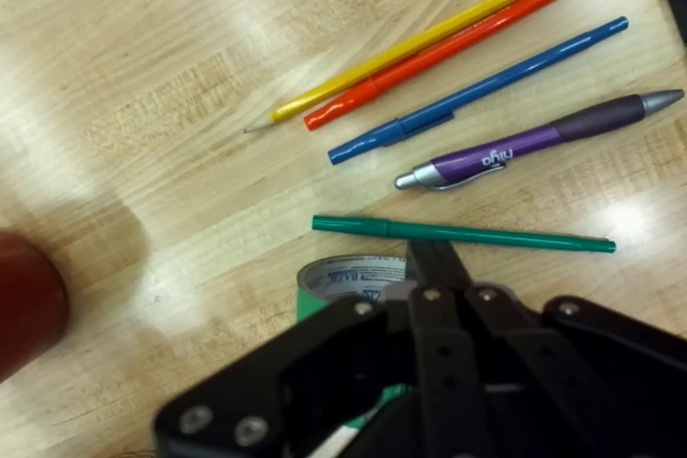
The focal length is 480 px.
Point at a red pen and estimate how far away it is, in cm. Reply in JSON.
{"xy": [437, 56], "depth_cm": 23.1}
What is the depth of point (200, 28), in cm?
24.7
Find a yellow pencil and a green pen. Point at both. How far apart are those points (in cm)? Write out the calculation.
Yellow pencil: at (404, 50), depth ≈ 23.3 cm
Green pen: at (464, 235), depth ≈ 24.9 cm
Offset across the image ≈ 9.6 cm
Depth offset = 24.9 - 23.3 = 1.6 cm
Distance = √(offset across the image² + depth offset²) = √(9.6² + 1.6²) = 9.7 cm
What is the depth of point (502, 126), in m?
0.242
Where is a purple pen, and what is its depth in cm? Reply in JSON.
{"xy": [536, 138], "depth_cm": 23.1}
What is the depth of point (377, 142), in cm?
24.1
